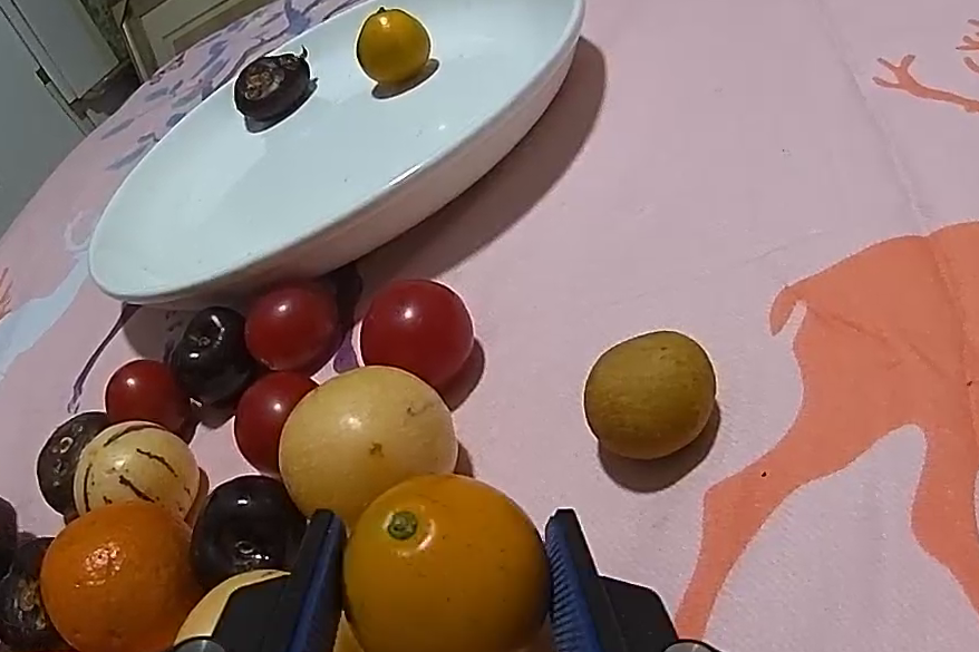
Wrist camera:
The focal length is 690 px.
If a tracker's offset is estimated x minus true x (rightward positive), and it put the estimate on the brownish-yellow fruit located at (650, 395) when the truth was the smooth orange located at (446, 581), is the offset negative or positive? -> positive
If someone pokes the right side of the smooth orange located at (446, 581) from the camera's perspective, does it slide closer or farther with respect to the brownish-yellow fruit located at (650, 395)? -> farther
